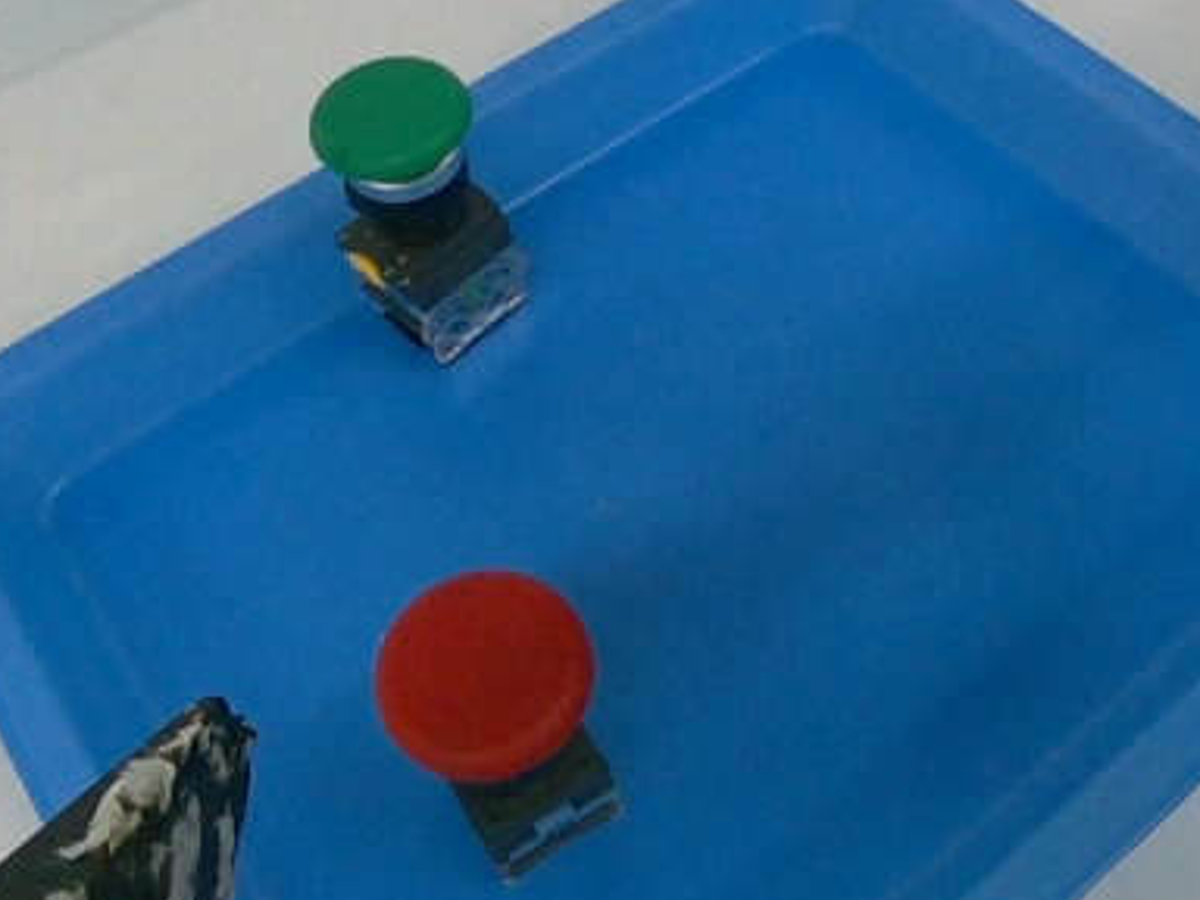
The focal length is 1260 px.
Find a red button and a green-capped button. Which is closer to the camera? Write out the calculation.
Red button: pixel (485, 664), depth ≈ 21.7 cm
Green-capped button: pixel (389, 123), depth ≈ 28.6 cm
Depths: 21.7 < 28.6
Closer to the camera: red button
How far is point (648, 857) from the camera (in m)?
0.27
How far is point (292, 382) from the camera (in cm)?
34.1
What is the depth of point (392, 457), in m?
0.33
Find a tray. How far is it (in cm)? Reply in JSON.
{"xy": [917, 382], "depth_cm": 33.1}
